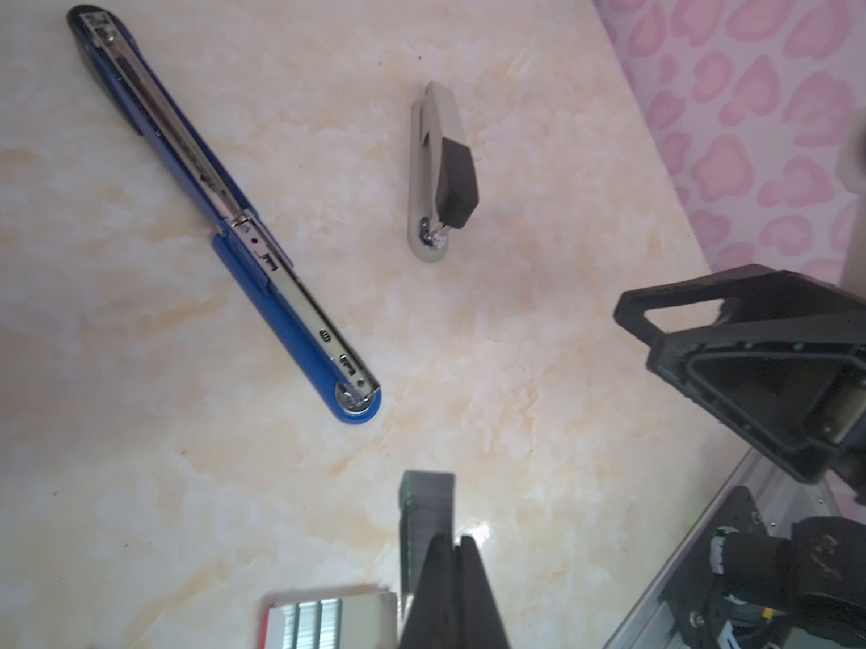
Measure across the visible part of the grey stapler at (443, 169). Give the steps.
True size ≈ 14.5 cm
Opposite edges: (440, 258), (447, 88)
Apparent size = √((447 - 440)² + (258 - 88)²) = 170 px
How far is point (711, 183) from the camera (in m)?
0.603
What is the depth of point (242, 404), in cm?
24.1
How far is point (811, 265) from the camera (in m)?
0.541
